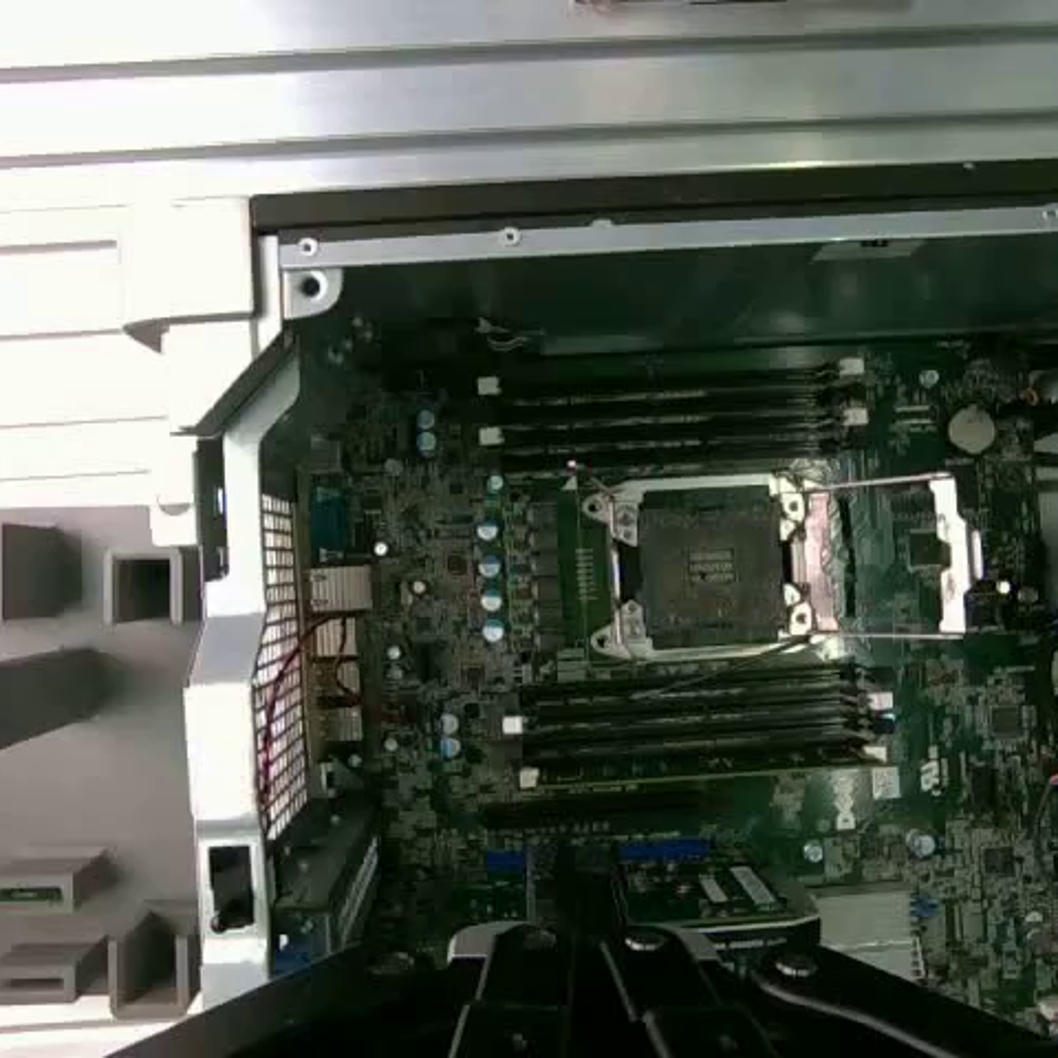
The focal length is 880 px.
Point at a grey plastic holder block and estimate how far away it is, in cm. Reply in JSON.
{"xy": [40, 970], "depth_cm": 34.4}
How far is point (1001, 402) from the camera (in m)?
0.370
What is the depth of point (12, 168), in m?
0.380
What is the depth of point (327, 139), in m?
0.384
